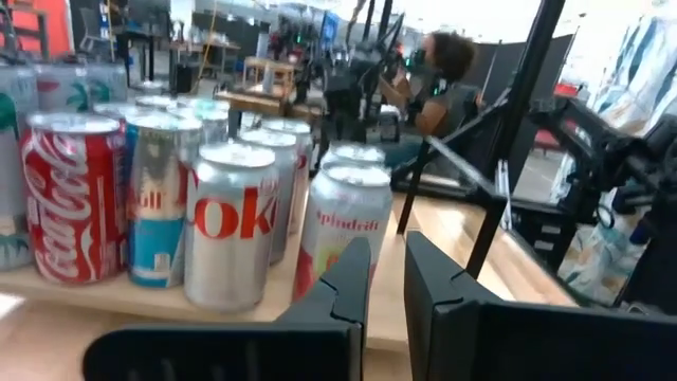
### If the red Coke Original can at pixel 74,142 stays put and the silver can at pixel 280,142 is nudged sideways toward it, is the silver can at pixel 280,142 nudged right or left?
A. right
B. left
B. left

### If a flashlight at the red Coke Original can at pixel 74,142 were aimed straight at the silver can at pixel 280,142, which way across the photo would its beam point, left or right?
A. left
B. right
B. right

